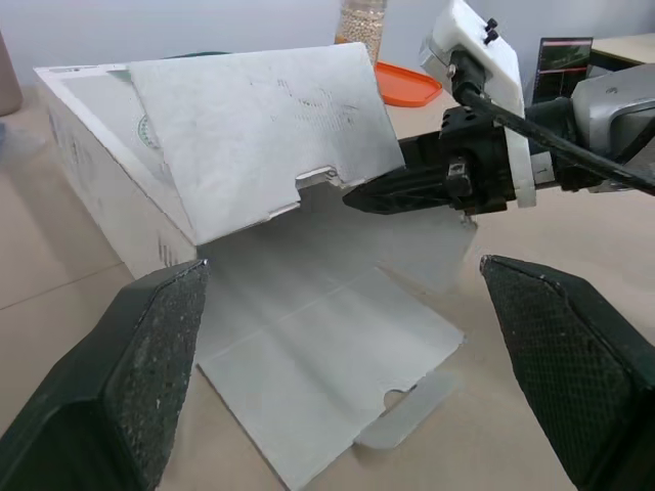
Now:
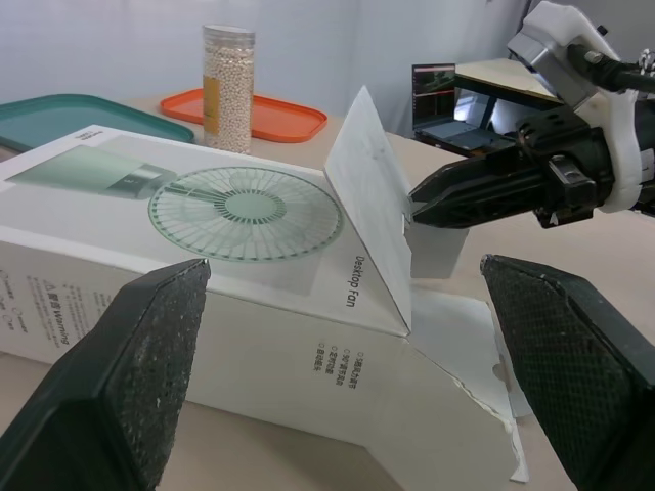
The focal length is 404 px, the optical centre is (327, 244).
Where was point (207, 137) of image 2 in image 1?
hidden
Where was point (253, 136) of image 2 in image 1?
hidden
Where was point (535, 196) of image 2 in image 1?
moved
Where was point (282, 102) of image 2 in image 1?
[401, 68]
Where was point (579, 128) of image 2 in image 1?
moved
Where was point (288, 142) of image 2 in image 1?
[403, 106]
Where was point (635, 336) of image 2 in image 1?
on the gripper
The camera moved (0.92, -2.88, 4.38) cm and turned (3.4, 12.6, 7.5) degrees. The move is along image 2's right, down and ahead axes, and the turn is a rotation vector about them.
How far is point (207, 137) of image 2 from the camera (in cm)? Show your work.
In image 1: hidden, so can't triangulate
Depth by eye ≈ 47.4 cm
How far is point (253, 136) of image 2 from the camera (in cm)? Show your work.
In image 1: hidden, so can't triangulate
Depth by eye ≈ 55.8 cm
